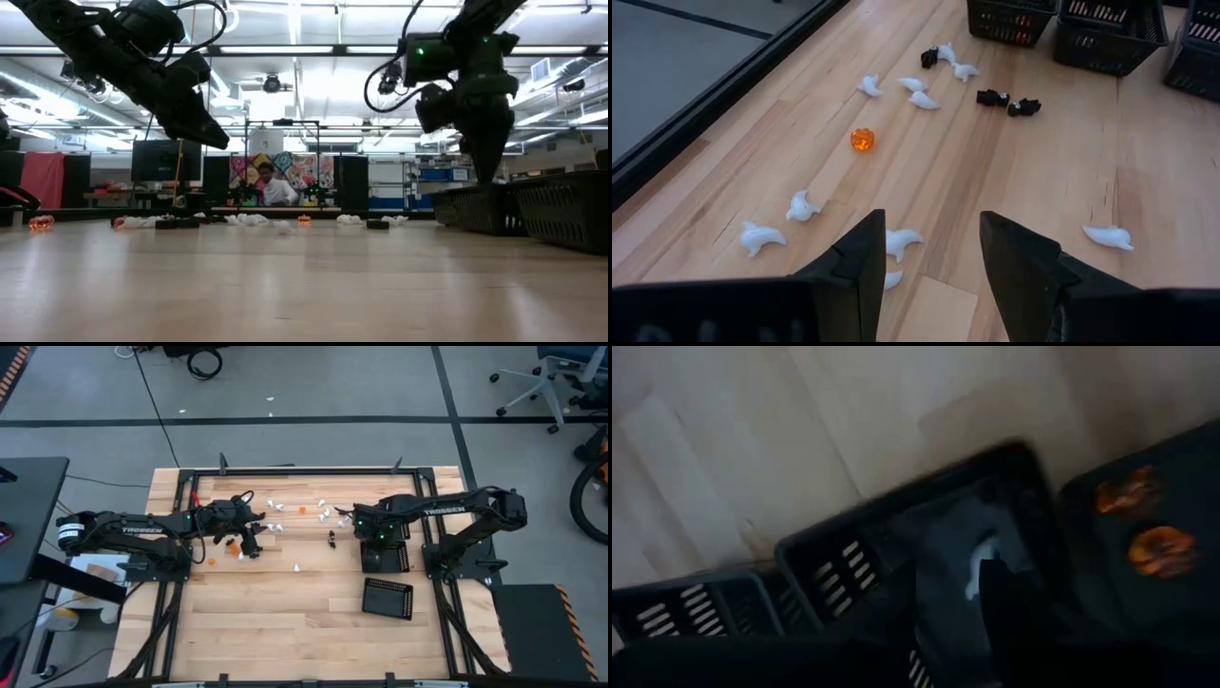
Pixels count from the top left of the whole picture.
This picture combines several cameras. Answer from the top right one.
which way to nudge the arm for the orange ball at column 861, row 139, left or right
Hmm, left.
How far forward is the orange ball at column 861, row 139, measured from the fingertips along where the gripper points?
It's 0.185 m.
